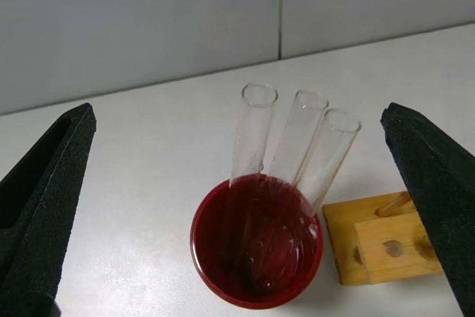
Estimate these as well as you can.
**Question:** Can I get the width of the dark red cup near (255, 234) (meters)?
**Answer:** 0.081m

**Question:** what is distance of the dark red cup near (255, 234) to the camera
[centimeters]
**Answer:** 28.5cm

